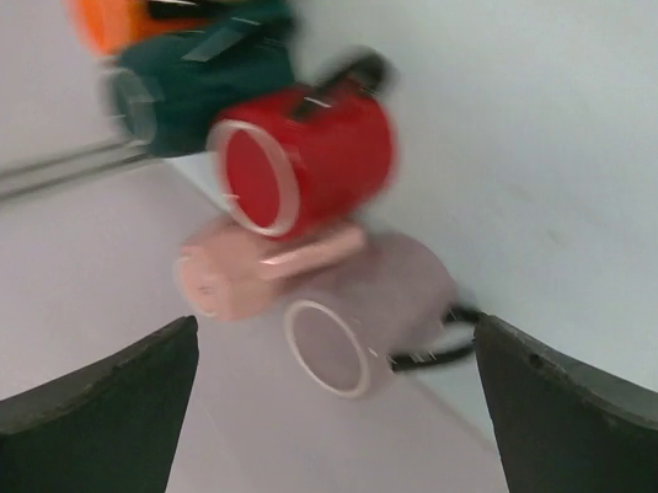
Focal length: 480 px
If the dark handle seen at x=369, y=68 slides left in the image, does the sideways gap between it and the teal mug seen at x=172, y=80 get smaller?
Yes
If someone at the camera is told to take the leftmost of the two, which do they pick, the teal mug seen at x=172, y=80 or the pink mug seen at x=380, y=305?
The teal mug
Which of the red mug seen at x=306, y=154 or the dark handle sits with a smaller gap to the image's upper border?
The dark handle
